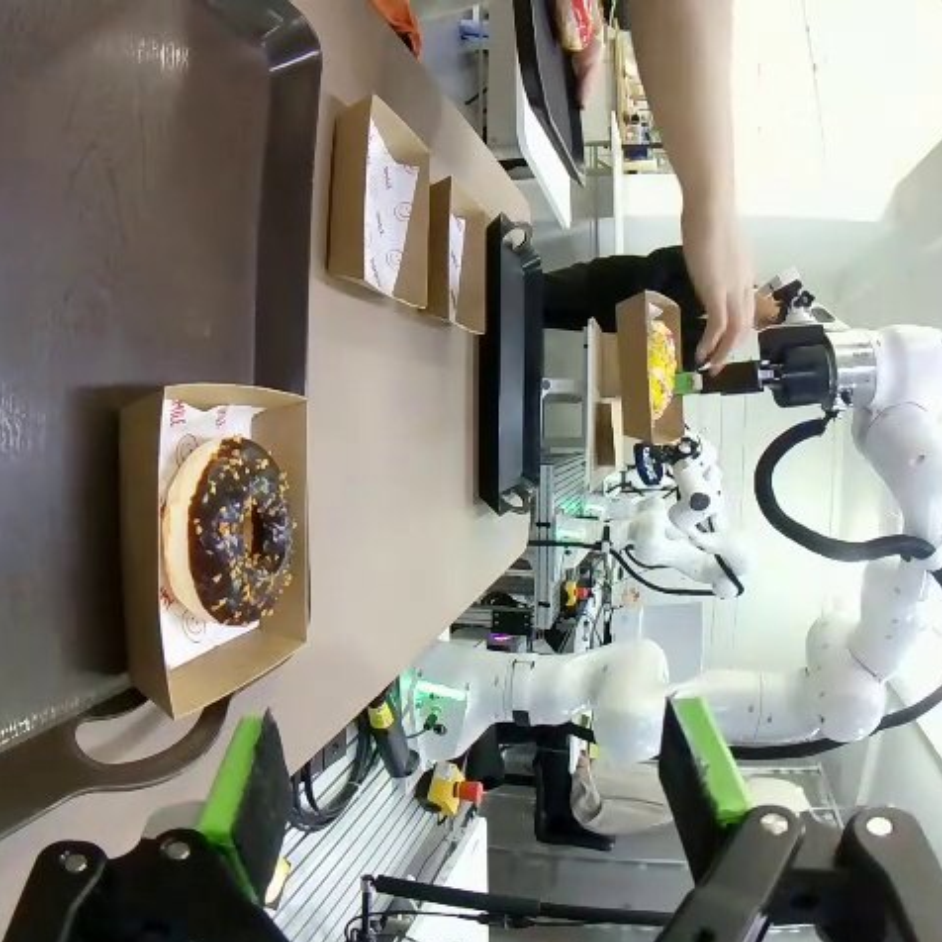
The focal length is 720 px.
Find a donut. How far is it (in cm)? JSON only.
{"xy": [224, 515], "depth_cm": 31.9}
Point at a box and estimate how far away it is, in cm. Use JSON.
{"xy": [224, 677], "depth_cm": 32.8}
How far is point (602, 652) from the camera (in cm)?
113.2
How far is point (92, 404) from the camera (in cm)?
27.1
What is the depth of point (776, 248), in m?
4.384
